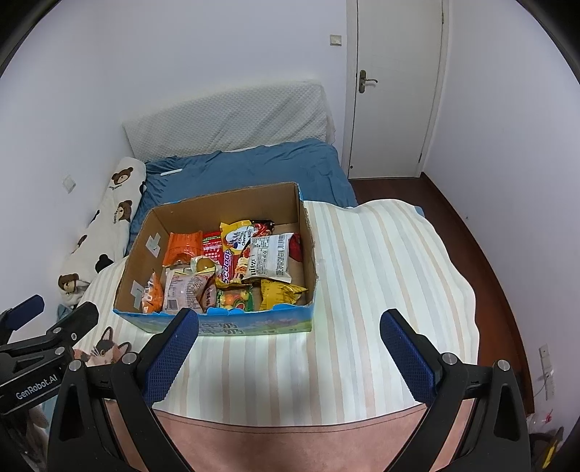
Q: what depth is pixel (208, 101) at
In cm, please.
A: around 143.5 centimetres
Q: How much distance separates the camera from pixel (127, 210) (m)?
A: around 1.207 metres
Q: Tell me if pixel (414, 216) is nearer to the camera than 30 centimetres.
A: no
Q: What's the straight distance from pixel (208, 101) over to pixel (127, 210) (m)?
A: around 1.065 metres
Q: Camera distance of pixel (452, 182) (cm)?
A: around 165.1 centimetres
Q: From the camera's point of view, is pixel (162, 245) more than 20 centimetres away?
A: yes
